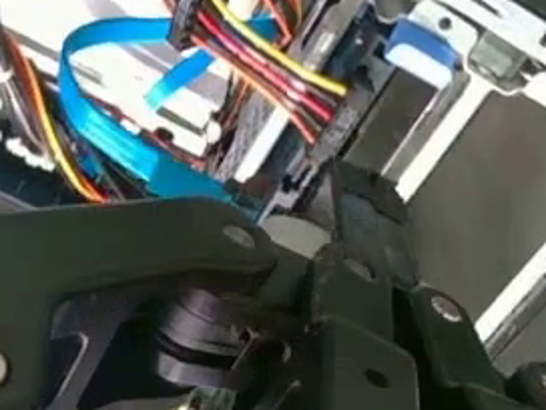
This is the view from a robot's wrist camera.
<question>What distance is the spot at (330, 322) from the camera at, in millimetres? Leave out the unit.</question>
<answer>100</answer>
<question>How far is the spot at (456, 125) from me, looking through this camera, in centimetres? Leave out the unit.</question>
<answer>37</answer>
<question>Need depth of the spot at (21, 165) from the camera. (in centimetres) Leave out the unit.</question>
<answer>36</answer>
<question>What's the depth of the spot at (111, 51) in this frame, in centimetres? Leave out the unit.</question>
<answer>35</answer>
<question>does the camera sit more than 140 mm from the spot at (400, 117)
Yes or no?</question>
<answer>yes</answer>
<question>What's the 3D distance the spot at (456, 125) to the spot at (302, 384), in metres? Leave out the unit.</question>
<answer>0.29</answer>
